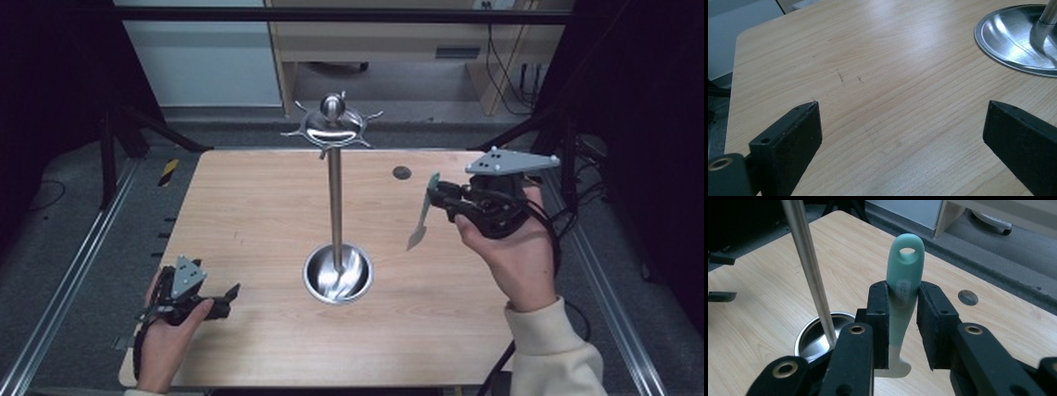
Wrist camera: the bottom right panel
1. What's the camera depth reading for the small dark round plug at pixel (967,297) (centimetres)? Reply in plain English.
It's about 49.4 cm away.
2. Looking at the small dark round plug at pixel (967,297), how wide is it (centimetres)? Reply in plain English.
Best guess: 4.9 cm.
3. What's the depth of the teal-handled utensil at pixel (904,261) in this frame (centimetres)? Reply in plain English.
Around 9.4 cm.
